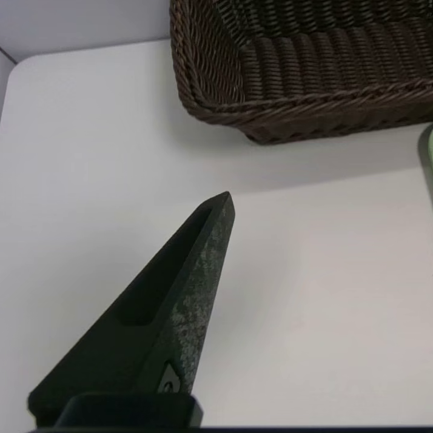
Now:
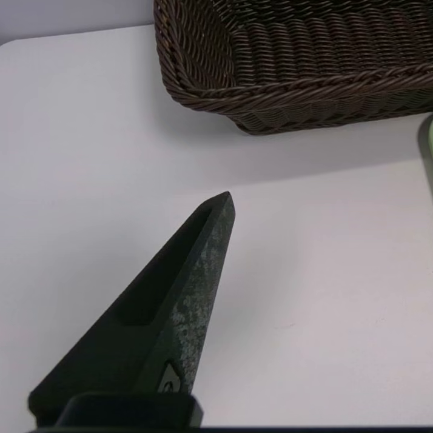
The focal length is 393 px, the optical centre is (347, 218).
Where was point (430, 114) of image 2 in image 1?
[430, 124]
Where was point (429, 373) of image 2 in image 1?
[429, 371]
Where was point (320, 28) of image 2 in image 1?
[325, 43]
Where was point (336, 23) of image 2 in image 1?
[340, 38]
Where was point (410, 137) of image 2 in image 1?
[410, 146]
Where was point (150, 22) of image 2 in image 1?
[165, 38]
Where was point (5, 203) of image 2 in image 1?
[27, 210]
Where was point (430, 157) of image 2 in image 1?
[429, 166]
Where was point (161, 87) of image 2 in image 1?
[177, 102]
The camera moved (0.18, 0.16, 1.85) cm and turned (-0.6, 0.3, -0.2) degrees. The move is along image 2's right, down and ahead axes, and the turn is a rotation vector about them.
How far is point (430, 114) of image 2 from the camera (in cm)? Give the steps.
In image 1: (430, 124)
Lens distortion: small
Without the rotation = (430, 124) rotated by (0.6, -0.3, 0.2) degrees = (428, 120)
Disparity in y = 120 - 114 = 6 px, too small to triangulate
Depth ≈ 38.7 cm
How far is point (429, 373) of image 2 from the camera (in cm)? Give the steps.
In image 1: (429, 371)
Lens distortion: small
Without the rotation = (429, 371) rotated by (0.6, -0.3, 0.2) degrees = (426, 366)
Disparity in y = 366 - 373 = -7 px, too small to triangulate
Depth ≈ 29.9 cm
